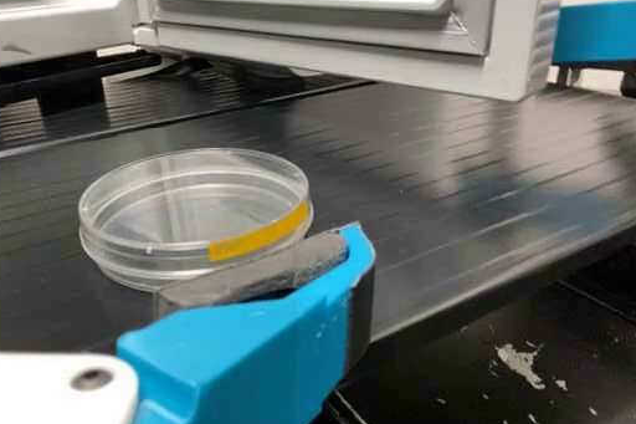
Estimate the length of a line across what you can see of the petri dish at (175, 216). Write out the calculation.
Real size: about 9.6 cm
Opposite edges: (82, 245), (305, 175)
Size in pixels = sqrt((305 - 82)^2 + (245 - 175)^2) = 234 px
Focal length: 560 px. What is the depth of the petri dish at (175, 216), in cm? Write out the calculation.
Distance from the camera = focal length * real size / size in pixels = 560 * 9.6 / 234 = 23.0 cm
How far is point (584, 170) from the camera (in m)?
0.277
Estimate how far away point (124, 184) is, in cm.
24.6
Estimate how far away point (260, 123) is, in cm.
37.9
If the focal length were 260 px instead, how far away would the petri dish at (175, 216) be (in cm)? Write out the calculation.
Distance from the camera = focal length * real size / size in pixels = 260 * 9.6 / 234 = 10.7 cm
